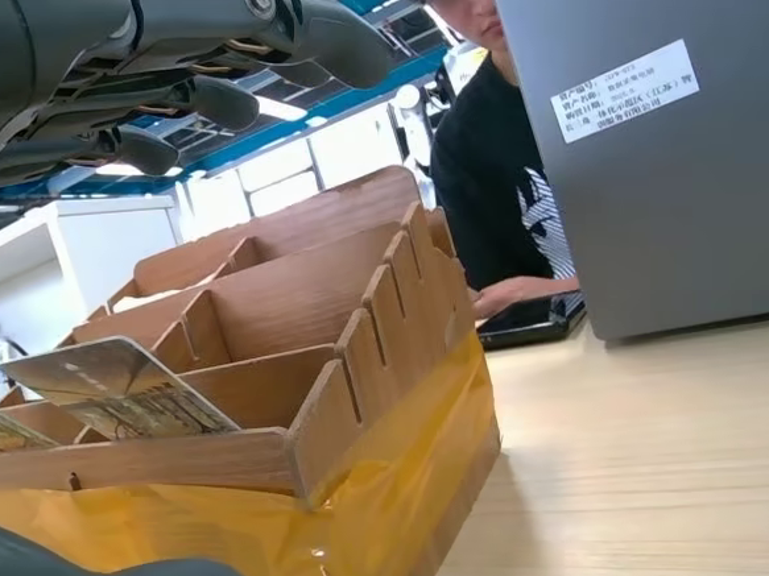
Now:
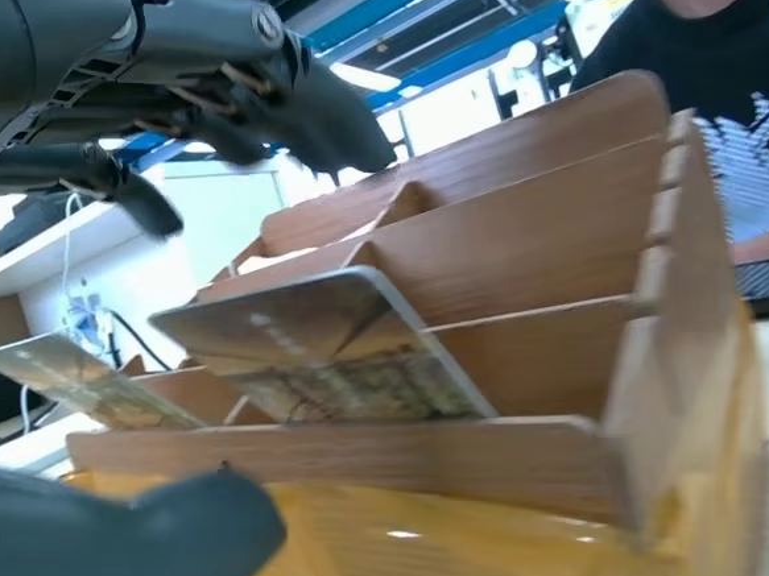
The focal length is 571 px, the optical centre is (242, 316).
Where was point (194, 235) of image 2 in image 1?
[85, 268]
